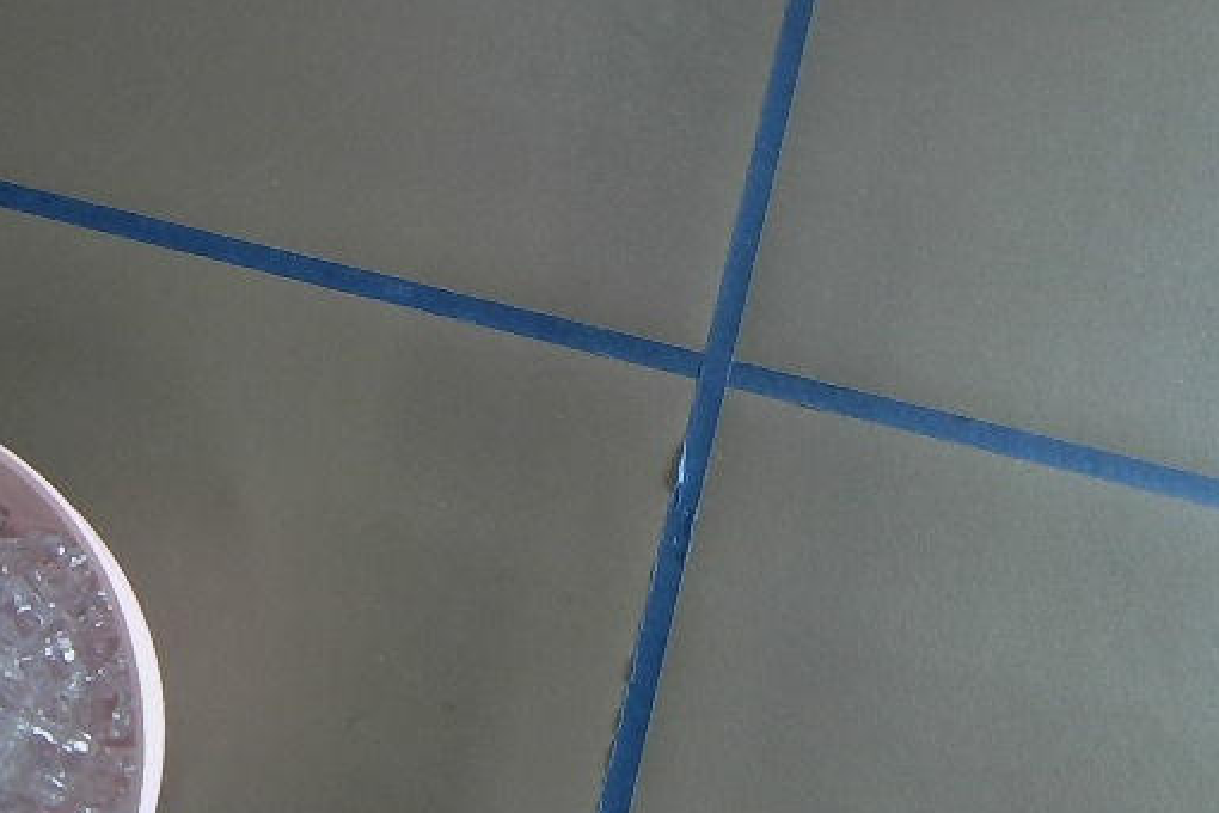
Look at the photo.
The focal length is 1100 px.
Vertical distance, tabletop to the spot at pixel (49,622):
4 cm.
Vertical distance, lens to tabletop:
40 cm.
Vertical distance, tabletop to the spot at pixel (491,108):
0 cm.
